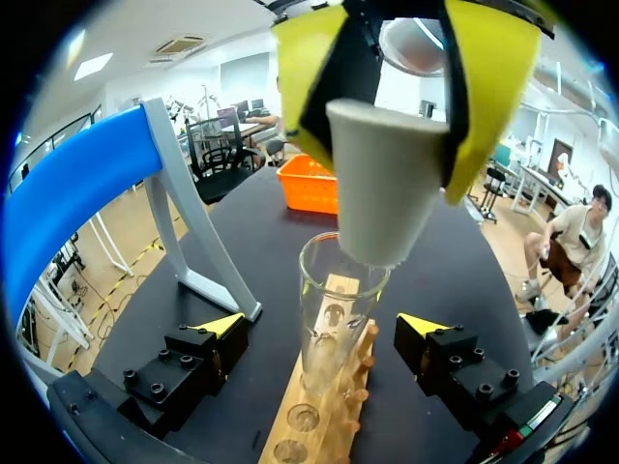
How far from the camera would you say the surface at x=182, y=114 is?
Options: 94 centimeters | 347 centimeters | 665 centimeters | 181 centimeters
181 centimeters
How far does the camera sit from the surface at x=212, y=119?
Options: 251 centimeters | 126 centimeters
126 centimeters
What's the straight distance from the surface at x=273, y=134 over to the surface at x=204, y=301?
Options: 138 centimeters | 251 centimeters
251 centimeters
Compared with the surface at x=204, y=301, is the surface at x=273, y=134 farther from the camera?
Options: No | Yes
Yes
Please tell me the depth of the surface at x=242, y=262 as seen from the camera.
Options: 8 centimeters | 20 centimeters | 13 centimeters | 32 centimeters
32 centimeters
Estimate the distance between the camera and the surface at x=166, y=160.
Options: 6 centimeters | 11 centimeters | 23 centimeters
11 centimeters
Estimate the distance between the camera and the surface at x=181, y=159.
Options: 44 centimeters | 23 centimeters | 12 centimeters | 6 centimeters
12 centimeters
